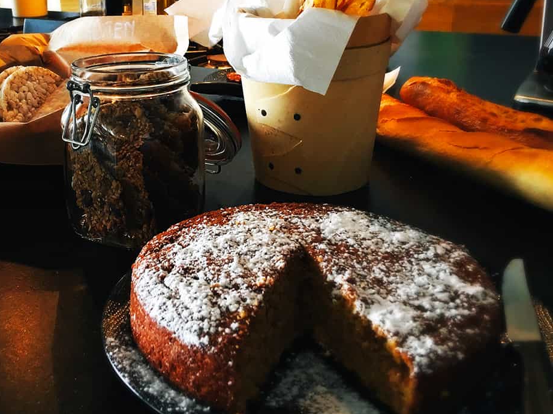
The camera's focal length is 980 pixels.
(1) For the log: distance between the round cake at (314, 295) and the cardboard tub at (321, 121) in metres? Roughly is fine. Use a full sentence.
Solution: The direct distance between the round cake at (314, 295) and the cardboard tub at (321, 121) works out to 0.23 meters.
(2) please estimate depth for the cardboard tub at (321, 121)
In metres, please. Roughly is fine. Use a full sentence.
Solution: The camera sees the cardboard tub at (321, 121) at a depth of 0.97 meters.
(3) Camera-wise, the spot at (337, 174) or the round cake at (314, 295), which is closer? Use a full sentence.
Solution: Comparing the spot at (337, 174) with the round cake at (314, 295), the nearer to the camera is the round cake at (314, 295).
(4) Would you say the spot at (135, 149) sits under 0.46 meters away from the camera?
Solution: No.
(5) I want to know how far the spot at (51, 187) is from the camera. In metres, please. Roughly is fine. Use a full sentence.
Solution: From where the picture was taken, the spot at (51, 187) is about 1.02 meters away.
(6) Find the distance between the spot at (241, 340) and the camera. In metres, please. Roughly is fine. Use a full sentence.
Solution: Seen from the camera, the spot at (241, 340) lies at a depth of 0.71 meters.
